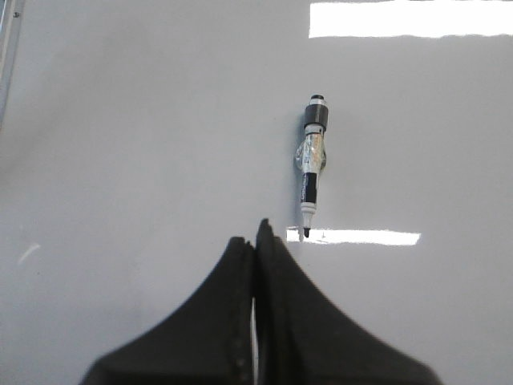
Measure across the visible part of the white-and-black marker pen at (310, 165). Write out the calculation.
True span ≈ 14.2 cm
Endpoints: (307, 237), (313, 96)
Span in the image = √((313 − 307)² + (237 − 96)²) = 141 px
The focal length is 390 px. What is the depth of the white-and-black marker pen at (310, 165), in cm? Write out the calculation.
Distance from the camera = focal length × true span / span in the image = 390 × 14.2 / 141 = 39.3 cm
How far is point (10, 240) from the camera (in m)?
0.375
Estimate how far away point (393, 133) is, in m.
0.405
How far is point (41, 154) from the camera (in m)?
0.399
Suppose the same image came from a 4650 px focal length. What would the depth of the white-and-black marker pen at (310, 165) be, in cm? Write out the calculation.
Distance from the camera = focal length × true span / span in the image = 4650 × 14.2 / 141 = 468.3 cm
